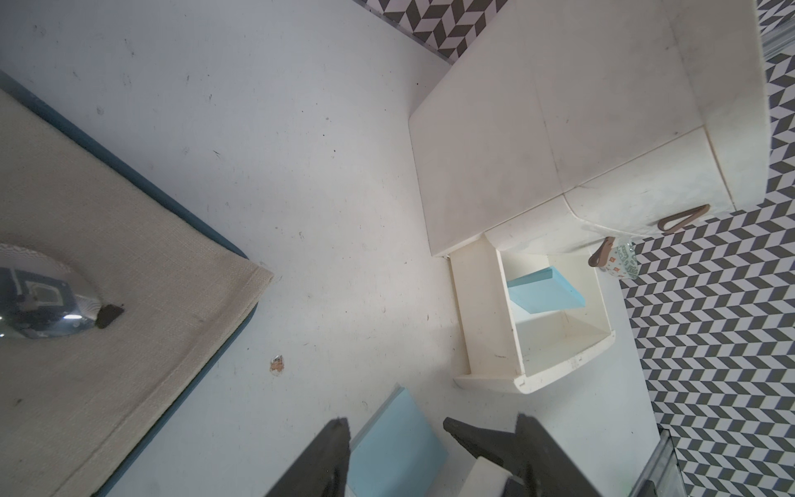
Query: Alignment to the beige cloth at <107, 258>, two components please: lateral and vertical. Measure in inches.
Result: Left by 7.0 in, up by 0.9 in
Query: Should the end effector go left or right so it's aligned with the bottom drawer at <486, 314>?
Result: Right
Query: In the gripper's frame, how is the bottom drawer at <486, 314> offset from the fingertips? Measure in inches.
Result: Right by 2.6 in, down by 3.2 in, forward by 6.7 in
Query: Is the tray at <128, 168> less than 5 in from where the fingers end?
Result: No
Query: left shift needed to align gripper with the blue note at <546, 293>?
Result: No
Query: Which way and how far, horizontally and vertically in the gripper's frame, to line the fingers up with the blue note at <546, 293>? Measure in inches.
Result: Right by 5.9 in, down by 3.6 in
